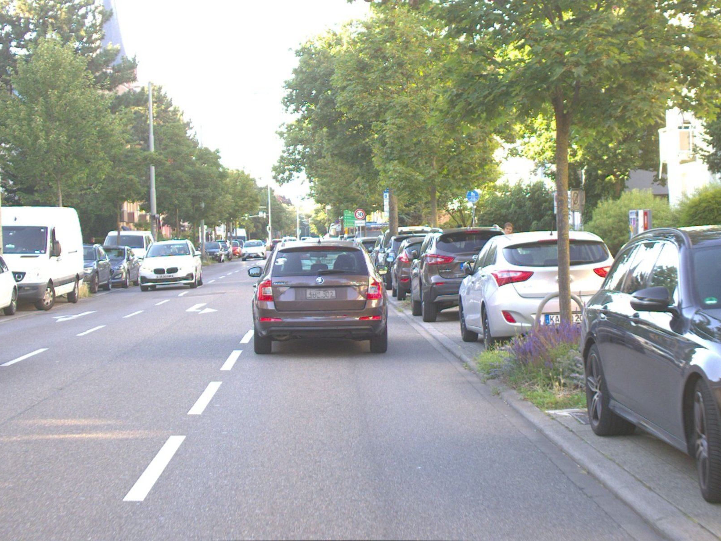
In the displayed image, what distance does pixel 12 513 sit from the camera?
28.2 feet

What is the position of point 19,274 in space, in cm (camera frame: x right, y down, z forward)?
(-762, 9, 3434)

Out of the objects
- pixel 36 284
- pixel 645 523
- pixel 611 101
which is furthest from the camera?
pixel 36 284

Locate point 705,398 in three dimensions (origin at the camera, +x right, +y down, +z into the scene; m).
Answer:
(1.91, 0.70, 8.59)

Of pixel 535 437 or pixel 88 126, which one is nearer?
pixel 535 437

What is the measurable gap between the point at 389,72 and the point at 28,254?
1107cm

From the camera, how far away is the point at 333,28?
50.8 m

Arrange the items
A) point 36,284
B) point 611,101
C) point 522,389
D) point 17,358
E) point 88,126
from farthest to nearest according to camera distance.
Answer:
point 88,126 → point 36,284 → point 17,358 → point 611,101 → point 522,389

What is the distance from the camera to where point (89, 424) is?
12543mm

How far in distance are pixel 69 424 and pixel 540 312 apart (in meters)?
7.17

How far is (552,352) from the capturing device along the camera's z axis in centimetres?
1483

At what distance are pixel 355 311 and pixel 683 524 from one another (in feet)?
36.0

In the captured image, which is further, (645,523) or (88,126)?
(88,126)

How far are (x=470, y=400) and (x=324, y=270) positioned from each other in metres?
4.74

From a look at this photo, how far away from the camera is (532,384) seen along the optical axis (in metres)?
14.9

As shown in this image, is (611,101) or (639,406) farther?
(611,101)

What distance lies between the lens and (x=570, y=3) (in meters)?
16.2

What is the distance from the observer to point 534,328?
1820 centimetres

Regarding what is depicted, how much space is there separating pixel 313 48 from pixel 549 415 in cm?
3924

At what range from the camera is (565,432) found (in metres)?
11.6

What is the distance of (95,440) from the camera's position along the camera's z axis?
38.0ft

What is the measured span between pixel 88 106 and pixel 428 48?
1516 cm

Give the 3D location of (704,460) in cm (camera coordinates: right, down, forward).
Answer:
(191, 105, 864)
